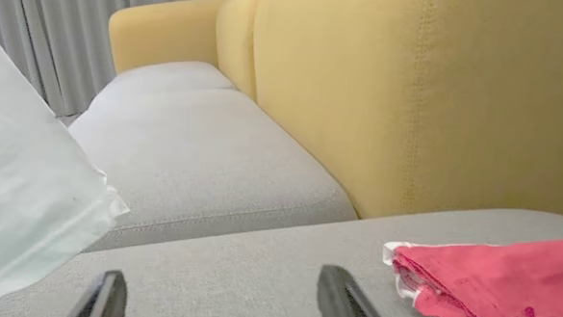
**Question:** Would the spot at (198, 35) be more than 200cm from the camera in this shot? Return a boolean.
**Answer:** true

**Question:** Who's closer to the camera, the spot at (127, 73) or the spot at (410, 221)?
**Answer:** spot at (410, 221)

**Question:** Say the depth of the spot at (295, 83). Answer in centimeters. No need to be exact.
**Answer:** 107

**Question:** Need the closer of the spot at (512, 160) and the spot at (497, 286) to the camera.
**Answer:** spot at (497, 286)

